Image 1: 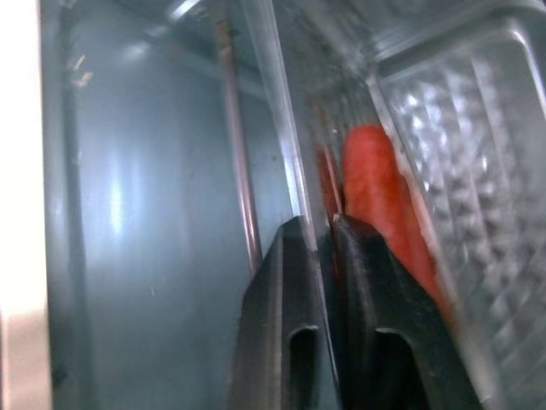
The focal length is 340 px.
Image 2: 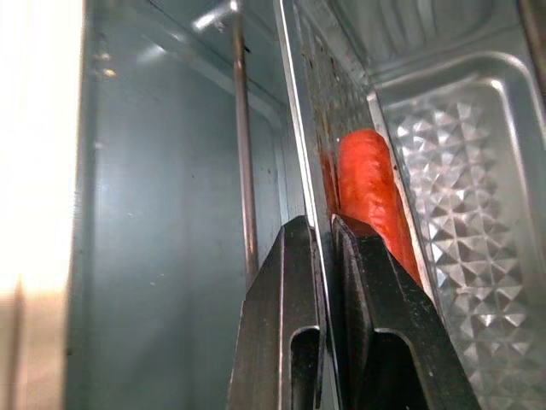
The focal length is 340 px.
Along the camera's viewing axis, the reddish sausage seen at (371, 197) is 11.3 cm out.
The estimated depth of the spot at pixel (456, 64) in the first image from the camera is 19.9 cm.
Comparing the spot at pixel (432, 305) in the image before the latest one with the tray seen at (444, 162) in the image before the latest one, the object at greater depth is the tray seen at (444, 162) in the image before the latest one.
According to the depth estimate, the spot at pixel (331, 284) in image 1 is 8.3 cm from the camera.
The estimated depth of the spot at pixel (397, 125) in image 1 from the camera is 20.9 cm.
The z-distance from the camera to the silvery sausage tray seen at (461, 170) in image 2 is 21.9 cm.
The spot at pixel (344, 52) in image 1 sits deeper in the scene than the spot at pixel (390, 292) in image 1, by 12.0 cm.
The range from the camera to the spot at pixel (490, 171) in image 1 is 18.8 cm.
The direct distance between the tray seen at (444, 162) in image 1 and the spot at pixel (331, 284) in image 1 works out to 15.2 cm.
